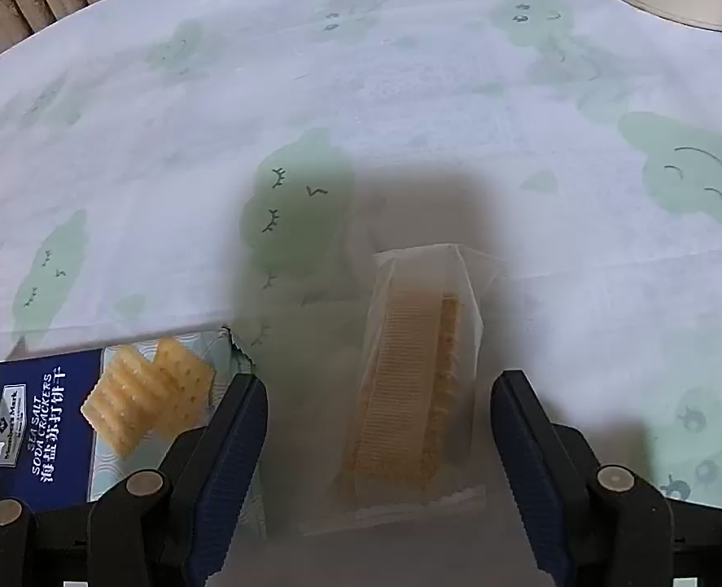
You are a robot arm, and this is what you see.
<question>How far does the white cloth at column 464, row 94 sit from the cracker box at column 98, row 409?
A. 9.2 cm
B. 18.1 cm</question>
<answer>B.</answer>
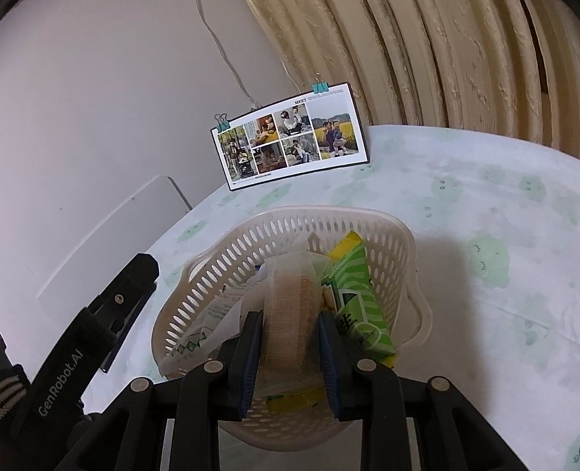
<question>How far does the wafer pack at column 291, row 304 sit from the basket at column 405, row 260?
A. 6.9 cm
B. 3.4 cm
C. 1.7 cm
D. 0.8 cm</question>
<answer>A.</answer>
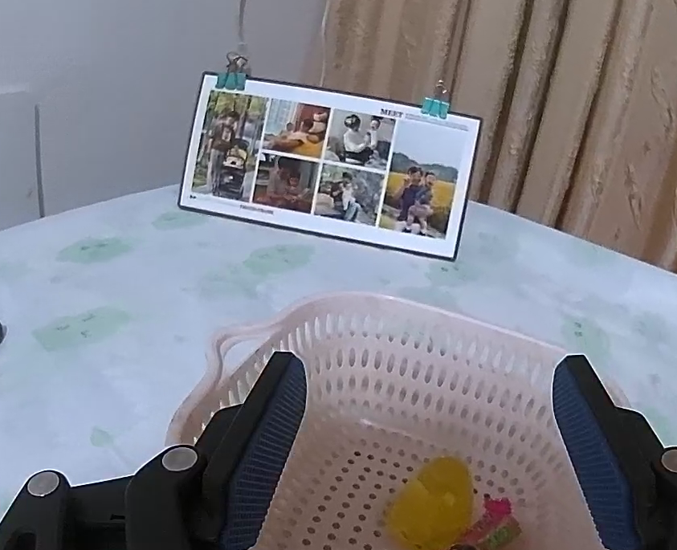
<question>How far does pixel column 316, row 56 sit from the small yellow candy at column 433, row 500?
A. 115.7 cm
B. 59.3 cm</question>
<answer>A.</answer>
